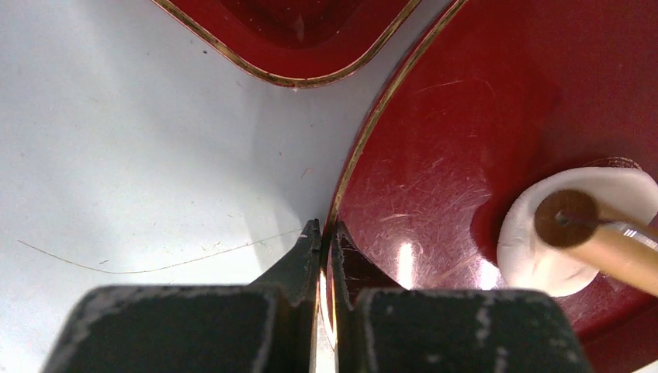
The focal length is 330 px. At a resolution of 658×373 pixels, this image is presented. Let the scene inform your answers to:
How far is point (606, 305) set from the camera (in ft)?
0.687

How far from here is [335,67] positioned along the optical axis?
104mm

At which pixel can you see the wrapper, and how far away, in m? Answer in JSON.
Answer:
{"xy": [528, 248], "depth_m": 0.166}

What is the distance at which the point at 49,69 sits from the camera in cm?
10.5

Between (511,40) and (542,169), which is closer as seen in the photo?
(511,40)

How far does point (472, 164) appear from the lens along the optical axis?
0.151m

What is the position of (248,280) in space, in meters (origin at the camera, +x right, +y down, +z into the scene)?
(-0.041, 0.046, 0.164)

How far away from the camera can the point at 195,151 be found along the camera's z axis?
0.128m

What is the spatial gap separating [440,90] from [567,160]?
0.080 meters

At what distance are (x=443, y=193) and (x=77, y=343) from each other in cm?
14.7

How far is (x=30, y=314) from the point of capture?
149 mm

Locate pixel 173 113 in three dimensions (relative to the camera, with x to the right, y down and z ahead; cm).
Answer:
(-5.7, -2.6, 11.9)

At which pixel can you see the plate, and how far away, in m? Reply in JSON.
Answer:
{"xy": [465, 116], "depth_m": 0.139}

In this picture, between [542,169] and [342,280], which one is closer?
[342,280]

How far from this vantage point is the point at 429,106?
0.134m

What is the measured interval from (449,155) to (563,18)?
66mm

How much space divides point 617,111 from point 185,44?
18.5 cm

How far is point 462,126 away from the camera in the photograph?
0.142m

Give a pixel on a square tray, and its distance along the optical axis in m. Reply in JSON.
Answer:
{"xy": [295, 40], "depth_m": 0.113}

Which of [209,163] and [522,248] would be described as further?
[522,248]
